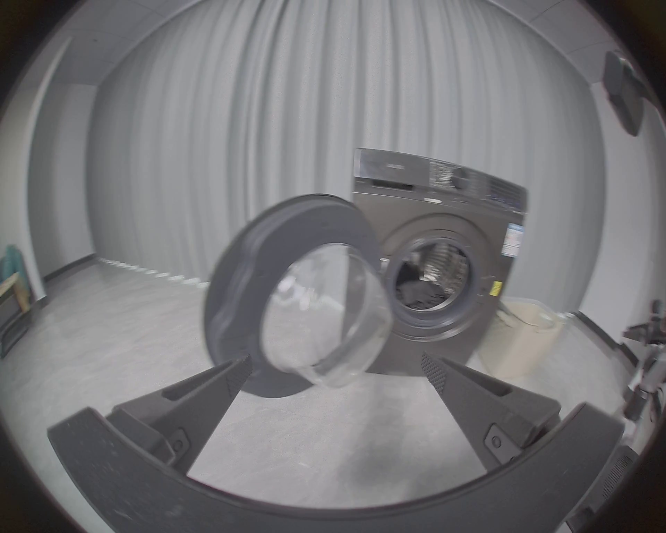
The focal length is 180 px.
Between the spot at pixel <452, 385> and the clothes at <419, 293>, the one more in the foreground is the spot at pixel <452, 385>.
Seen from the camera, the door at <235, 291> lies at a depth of 22.5 centimeters.
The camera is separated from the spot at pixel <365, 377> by 70.9 centimeters.
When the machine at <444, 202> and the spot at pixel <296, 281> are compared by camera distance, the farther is the machine at <444, 202>.
